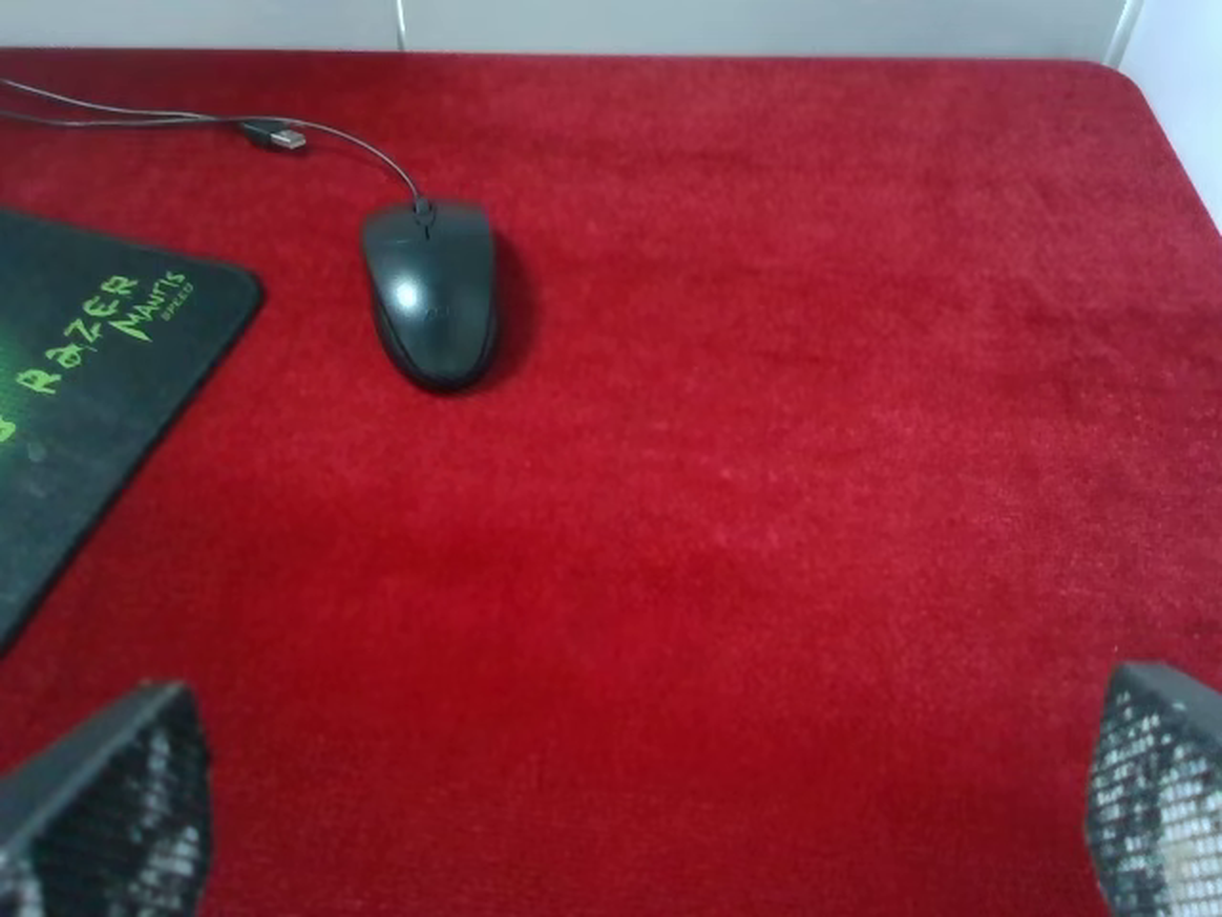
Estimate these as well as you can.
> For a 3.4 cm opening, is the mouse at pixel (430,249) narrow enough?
No
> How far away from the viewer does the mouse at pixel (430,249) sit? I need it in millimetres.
Maybe 486 mm.
